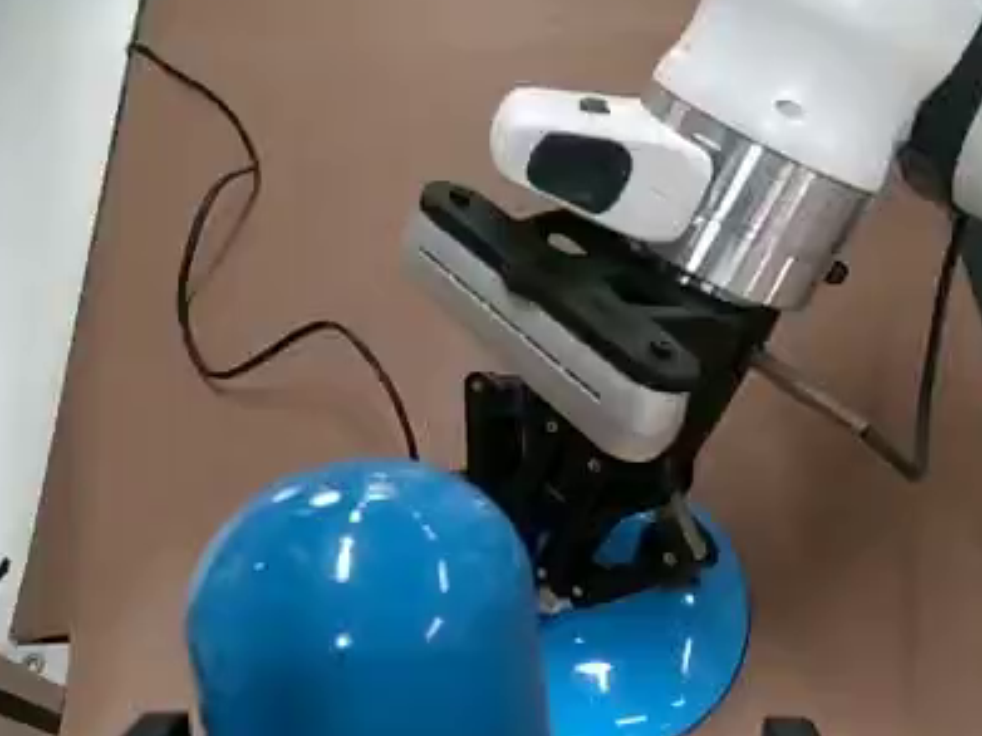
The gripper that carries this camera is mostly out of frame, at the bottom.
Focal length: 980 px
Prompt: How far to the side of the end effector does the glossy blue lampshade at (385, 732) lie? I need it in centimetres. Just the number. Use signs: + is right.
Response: -1.1

